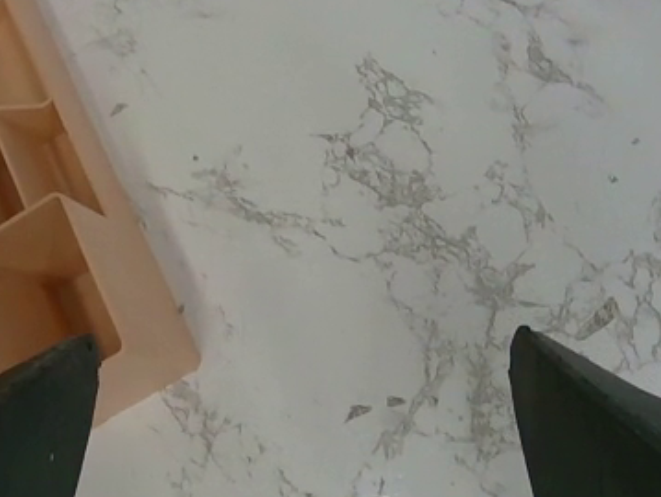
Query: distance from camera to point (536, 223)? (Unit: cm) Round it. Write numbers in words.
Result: Thirty-seven centimetres.
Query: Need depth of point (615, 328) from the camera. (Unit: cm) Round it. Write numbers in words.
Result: Thirty-five centimetres.
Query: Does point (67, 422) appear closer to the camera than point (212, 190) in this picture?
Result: Yep.
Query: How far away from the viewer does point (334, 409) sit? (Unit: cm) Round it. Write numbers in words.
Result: Thirty-seven centimetres.
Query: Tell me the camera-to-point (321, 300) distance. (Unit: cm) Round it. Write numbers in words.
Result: Thirty-eight centimetres.
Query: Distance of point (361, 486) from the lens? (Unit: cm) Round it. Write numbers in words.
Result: Thirty-six centimetres.
